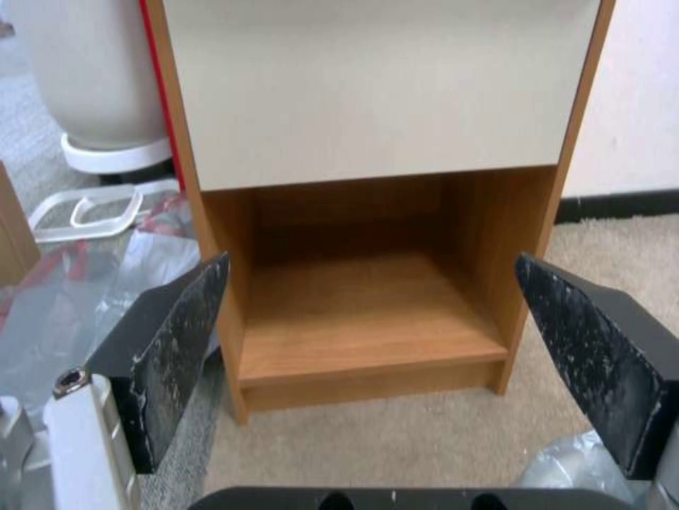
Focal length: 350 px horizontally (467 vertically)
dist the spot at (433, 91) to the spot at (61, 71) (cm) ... 89
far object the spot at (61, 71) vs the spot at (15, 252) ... spot at (61, 71)
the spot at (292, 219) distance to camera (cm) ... 69
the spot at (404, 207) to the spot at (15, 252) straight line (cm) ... 77
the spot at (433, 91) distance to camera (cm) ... 31
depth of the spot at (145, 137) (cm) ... 89
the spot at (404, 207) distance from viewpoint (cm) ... 71
